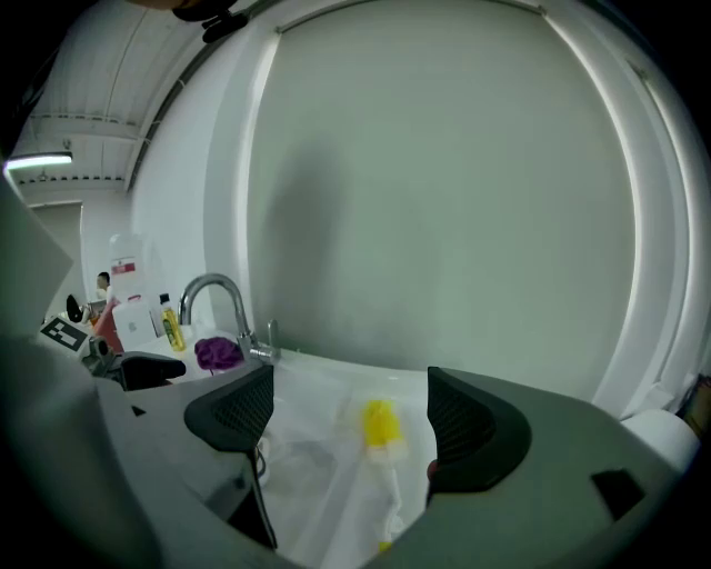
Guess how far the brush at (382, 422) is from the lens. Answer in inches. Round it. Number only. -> 9
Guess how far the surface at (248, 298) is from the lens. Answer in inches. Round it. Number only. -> 23
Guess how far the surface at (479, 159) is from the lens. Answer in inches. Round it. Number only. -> 11
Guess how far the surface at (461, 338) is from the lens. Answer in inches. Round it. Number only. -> 15
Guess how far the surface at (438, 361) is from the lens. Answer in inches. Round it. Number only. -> 16
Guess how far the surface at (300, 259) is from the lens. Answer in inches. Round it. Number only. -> 19
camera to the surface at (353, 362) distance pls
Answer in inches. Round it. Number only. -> 19
